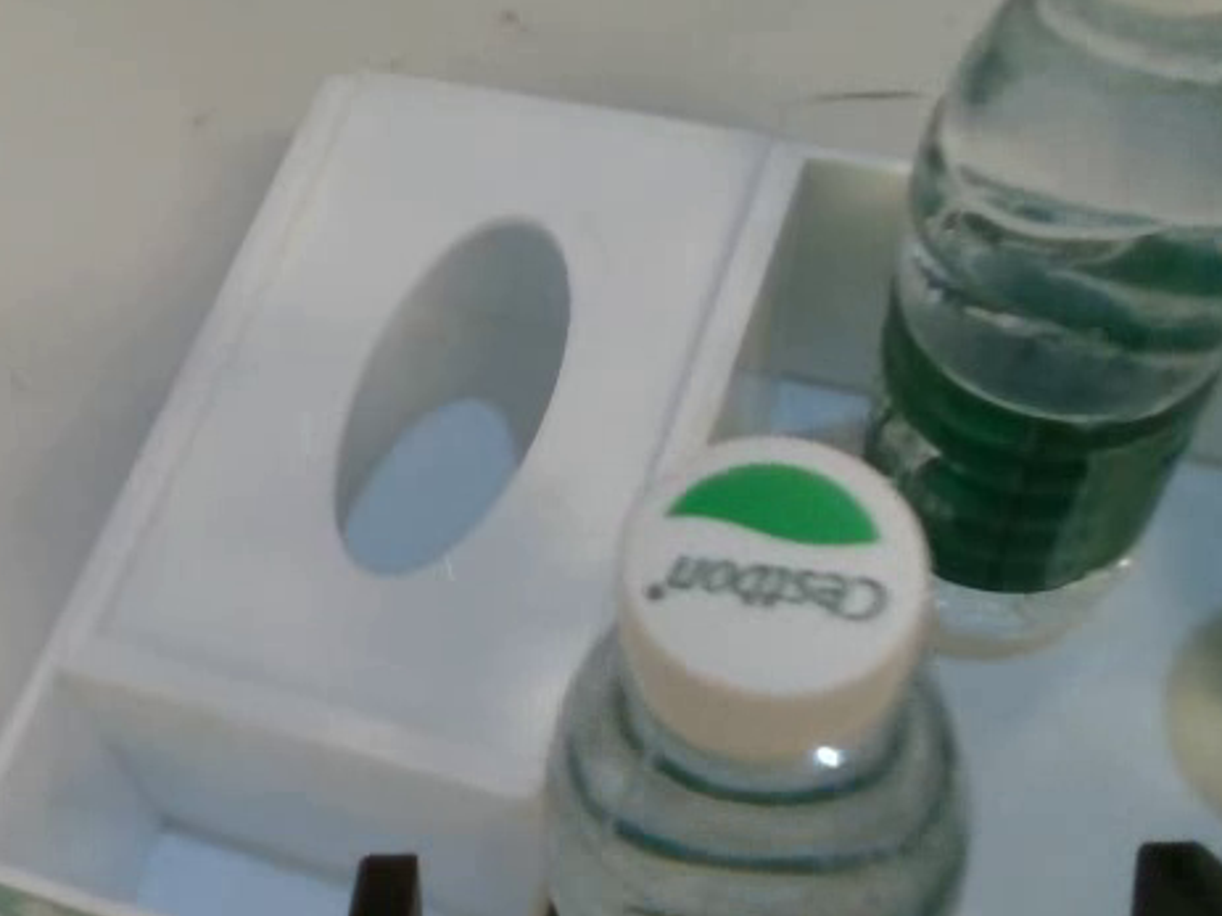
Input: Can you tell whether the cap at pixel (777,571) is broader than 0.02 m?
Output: yes
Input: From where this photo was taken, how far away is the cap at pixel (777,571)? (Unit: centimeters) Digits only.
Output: 16.4
